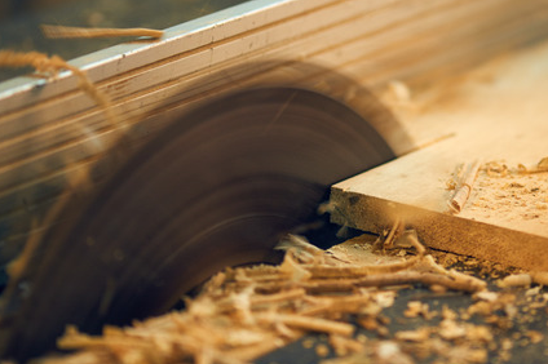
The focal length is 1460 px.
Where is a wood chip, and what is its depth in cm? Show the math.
Position in the image: (97, 32)
Opposite edges: (40, 31), (162, 34)
Span in the image = √((162 - 40)² + (34 - 31)²) = 122 px
Physical span ≈ 5.6 cm
Depth = focal length · physical span / span in the image = 1460 · 5.6 / 122 = 67.0 cm
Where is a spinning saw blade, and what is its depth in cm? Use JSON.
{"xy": [185, 209], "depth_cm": 59.1}
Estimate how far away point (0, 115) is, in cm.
59.9
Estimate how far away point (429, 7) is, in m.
0.790
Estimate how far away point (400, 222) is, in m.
0.640
